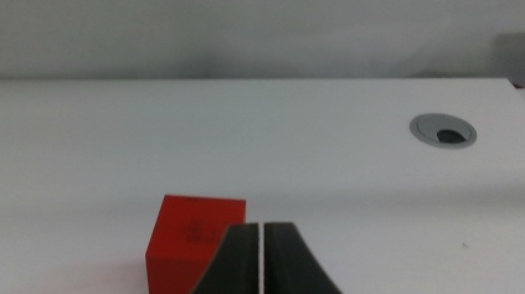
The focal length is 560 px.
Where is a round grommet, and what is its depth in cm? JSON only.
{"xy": [444, 132], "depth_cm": 50.5}
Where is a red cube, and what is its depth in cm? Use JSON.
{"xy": [194, 220], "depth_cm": 32.7}
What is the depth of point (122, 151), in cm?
47.2
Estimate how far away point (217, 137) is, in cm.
49.2
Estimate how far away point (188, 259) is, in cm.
30.3
